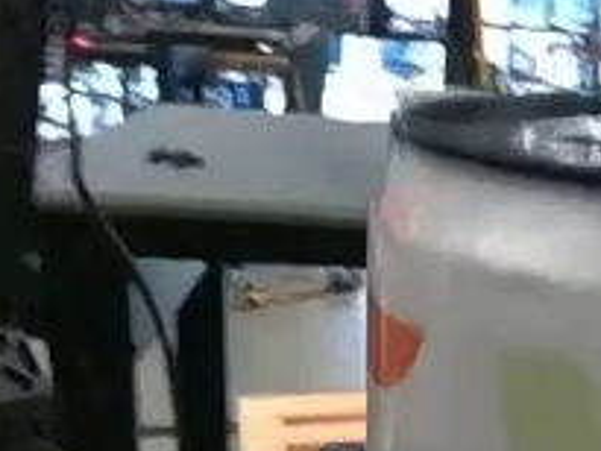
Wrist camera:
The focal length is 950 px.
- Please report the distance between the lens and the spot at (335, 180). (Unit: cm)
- Its depth is about 97.1cm.
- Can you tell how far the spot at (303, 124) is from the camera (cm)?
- Around 130.5cm.
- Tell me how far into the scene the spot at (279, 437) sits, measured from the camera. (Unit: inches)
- Roughly 14.5in.
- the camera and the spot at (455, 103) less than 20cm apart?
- Yes
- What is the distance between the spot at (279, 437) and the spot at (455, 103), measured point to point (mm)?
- It's about 297mm.
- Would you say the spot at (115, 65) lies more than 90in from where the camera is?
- Yes
